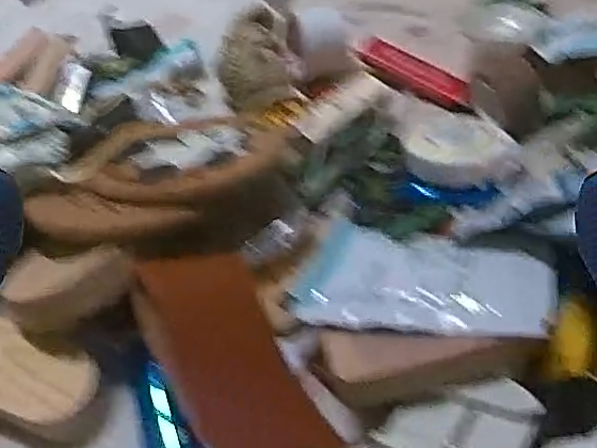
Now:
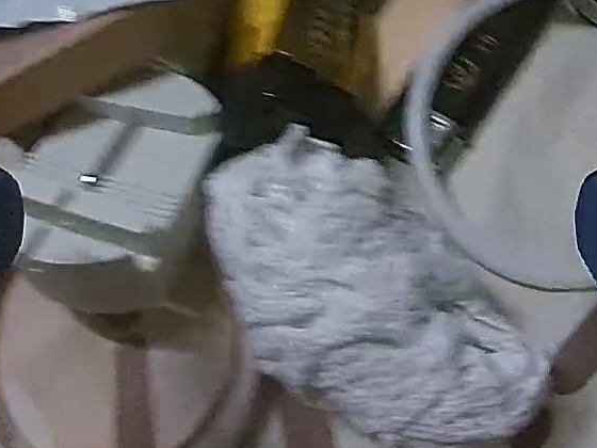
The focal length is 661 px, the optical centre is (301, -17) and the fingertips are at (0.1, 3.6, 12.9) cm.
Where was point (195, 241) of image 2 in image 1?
out of view
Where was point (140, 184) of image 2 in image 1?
out of view
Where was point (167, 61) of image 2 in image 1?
[505, 370]
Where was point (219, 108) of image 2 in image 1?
[542, 408]
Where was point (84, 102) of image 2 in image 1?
[437, 390]
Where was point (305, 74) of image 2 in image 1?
out of view
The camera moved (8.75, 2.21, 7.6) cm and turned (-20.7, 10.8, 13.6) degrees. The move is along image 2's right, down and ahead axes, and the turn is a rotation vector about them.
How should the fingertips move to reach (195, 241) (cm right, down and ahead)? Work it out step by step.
Same point in image 1: out of view, so can't triangulate
Estimated depth ≈ 14.9 cm
Right of the camera ≈ -2.6 cm
Down from the camera ≈ 6.2 cm
Offset = (right, down, depth) − fingertips = (-2.6, 6.2, 14.9) − (0.1, 3.6, 12.9) = (-2.7, 2.6, 2.0) cm
Would closing now pinch that exact spot? no
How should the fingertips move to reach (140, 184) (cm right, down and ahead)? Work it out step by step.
Same point in image 1: out of view, so can't triangulate
Estimated depth ≈ 14.7 cm
Right of the camera ≈ -3.8 cm
Down from the camera ≈ 4.7 cm
Offset = (right, down, depth) − fingertips = (-3.8, 4.7, 14.7) − (0.1, 3.6, 12.9) = (-3.9, 1.1, 1.8) cm
Would closing now pinch that exact spot? maybe
